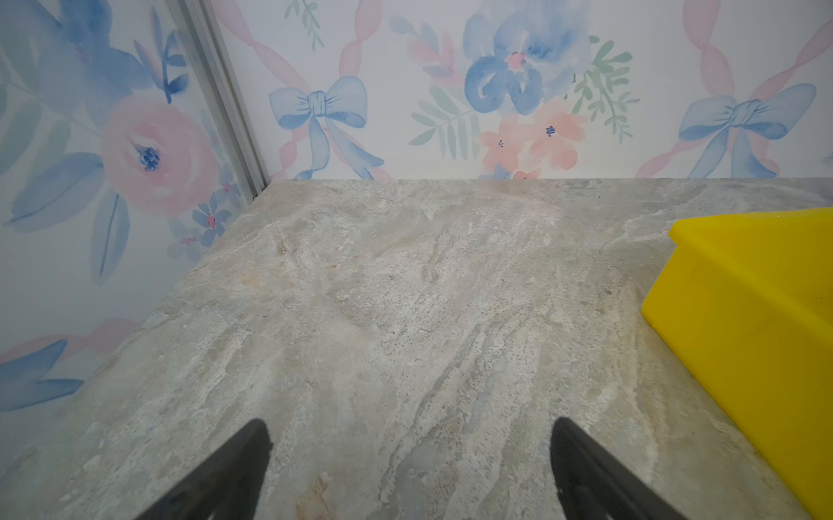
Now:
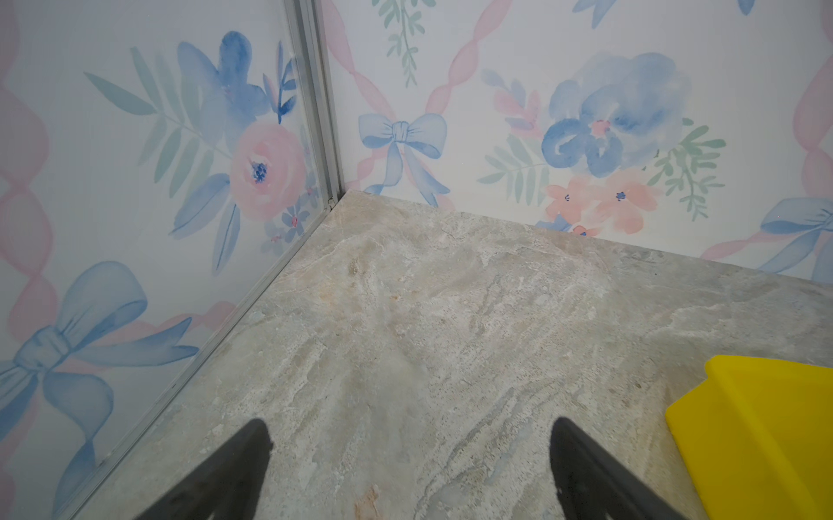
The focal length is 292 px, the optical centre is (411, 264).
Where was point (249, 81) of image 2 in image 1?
[113, 44]
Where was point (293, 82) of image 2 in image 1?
[181, 58]
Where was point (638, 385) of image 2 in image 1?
[608, 292]
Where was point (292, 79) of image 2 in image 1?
[179, 55]
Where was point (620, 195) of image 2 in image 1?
[549, 130]
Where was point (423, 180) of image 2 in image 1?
[353, 155]
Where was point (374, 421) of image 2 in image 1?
[317, 398]
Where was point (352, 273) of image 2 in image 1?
[280, 253]
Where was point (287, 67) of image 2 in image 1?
[170, 39]
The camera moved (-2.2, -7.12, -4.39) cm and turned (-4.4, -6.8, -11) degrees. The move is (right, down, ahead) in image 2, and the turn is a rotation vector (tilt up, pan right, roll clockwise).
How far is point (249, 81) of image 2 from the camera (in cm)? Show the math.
Match in image 1: (113, 44)
Lens distortion: small, but non-square pixels can throw off triangulation
Estimated depth: about 33.8 cm
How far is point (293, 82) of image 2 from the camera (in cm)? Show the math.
Match in image 1: (181, 58)
Lens distortion: small, but non-square pixels can throw off triangulation
Estimated depth: about 40.9 cm
